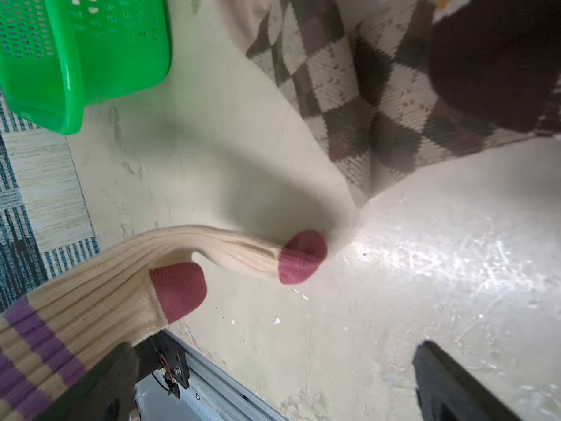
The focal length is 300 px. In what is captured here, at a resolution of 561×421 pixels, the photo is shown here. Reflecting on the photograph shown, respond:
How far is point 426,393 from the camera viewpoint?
9.4cm

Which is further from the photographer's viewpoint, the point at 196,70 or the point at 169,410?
the point at 169,410

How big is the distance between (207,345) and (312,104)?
35.3cm

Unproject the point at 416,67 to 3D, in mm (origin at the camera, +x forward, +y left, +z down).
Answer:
(135, -62, -61)

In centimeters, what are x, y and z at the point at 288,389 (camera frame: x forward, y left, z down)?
(29.7, -0.7, 16.0)

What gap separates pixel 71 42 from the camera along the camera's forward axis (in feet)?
0.590

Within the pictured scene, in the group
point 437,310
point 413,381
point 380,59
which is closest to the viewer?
point 380,59

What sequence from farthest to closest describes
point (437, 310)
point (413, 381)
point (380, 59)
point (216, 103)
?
point (216, 103) > point (413, 381) > point (437, 310) > point (380, 59)

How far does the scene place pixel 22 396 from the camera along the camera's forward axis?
6.55 inches

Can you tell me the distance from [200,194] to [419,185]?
21.6 centimetres

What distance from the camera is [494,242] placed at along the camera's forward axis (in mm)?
139

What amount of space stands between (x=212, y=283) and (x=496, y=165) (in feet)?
0.957

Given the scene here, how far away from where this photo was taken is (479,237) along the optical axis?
0.468ft

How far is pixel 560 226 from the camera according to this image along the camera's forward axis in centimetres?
12.1

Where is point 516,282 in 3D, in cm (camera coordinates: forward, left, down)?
(13.8, -10.6, 3.0)

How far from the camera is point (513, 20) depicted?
10.0 cm

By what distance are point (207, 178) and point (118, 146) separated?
0.227 meters

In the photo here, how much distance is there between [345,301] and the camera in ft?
0.696

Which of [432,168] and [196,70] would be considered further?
[196,70]

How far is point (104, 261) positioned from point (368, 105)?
187 millimetres

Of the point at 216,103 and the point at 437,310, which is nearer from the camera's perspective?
the point at 437,310

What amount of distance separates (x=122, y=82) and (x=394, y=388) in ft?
0.950

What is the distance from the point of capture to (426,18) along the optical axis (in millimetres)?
125
